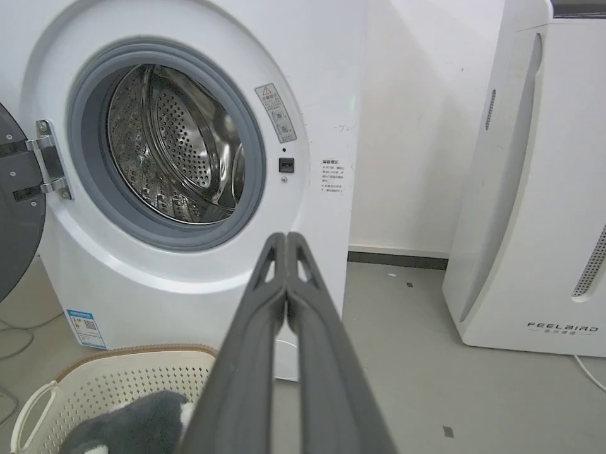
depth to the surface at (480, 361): 28.9 in
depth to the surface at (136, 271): 22.7 in
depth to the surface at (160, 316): 23.8 in
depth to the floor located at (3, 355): 27.4 in
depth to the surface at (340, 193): 17.4 in
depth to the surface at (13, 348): 28.2 in
